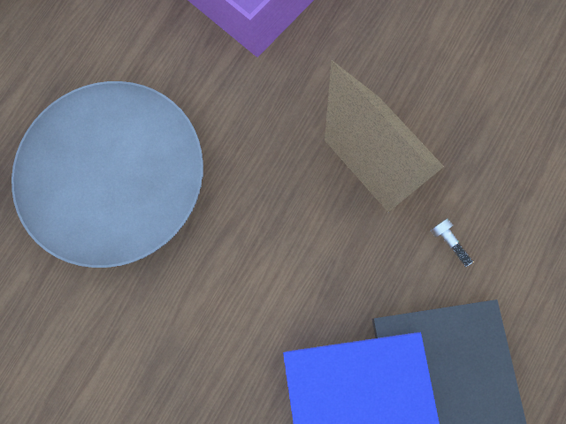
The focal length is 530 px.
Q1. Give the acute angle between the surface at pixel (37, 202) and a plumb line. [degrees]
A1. 66

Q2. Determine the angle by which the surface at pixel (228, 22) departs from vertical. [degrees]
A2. 0

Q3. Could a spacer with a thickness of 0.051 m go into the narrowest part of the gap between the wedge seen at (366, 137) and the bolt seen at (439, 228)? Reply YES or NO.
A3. NO

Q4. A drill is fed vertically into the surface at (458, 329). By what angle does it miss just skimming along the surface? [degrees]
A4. 90

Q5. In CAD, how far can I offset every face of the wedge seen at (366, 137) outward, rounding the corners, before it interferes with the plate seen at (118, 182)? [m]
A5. 0.093

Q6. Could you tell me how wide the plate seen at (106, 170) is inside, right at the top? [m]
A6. 0.141

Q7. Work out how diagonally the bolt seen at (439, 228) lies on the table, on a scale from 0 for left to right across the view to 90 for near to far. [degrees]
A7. 56

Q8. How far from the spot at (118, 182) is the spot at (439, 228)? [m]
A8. 0.241

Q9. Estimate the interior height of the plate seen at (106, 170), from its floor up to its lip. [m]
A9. 0.013

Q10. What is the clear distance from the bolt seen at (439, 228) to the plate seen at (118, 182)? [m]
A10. 0.170

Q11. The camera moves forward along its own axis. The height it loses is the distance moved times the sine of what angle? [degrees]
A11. 78

